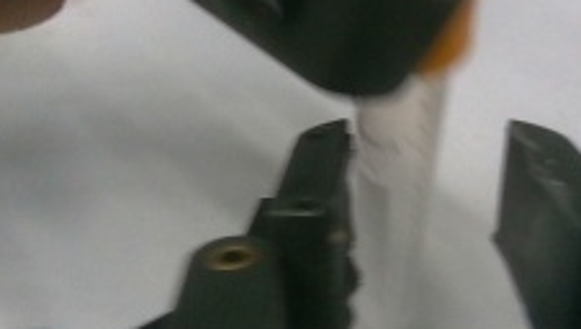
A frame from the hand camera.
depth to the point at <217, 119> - 0.306 metres
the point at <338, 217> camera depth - 0.081 metres
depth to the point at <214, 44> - 0.347 metres
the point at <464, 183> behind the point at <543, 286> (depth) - 0.175 metres
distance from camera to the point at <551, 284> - 0.082 metres
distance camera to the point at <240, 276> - 0.072 metres
